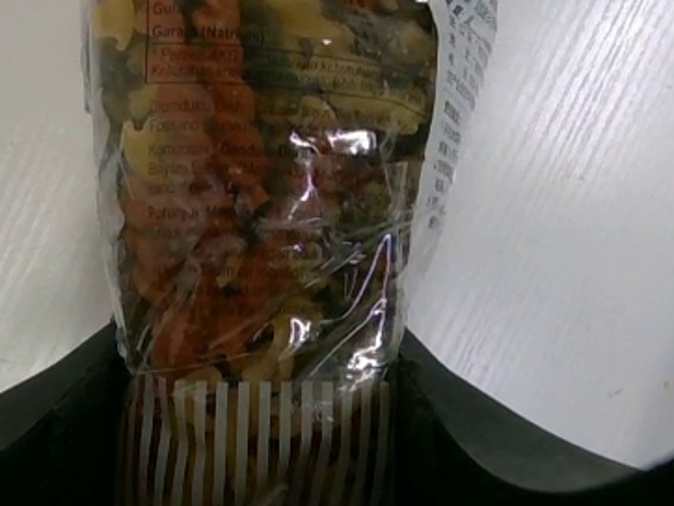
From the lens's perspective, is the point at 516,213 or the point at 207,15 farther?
the point at 516,213

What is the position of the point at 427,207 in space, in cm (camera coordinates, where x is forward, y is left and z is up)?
(12.1, -1.5, 0.7)

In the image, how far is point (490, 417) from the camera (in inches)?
3.58

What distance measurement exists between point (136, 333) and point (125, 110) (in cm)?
3.3

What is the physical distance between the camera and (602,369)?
256 millimetres

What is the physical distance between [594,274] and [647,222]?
1.01 inches

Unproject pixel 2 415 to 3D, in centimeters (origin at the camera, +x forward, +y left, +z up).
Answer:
(8.8, 4.1, -2.0)

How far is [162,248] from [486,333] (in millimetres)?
164

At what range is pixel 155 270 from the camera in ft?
0.343

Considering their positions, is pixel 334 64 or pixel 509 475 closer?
pixel 509 475

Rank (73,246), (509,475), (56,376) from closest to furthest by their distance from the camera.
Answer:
(509,475)
(56,376)
(73,246)

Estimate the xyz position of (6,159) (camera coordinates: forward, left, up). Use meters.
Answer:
(0.214, 0.100, 0.028)

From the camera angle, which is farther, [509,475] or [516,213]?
[516,213]

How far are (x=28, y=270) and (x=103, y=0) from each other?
13.4cm

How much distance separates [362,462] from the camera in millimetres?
107

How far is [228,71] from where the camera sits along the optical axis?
10.5cm

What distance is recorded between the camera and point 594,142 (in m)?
0.249

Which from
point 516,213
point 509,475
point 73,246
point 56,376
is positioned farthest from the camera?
point 516,213

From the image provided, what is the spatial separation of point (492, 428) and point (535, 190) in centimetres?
17.2

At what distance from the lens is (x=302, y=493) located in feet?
0.341

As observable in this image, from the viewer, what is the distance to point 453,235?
24.2cm

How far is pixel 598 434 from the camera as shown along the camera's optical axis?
25.8cm

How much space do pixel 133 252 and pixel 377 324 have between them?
3.8 centimetres
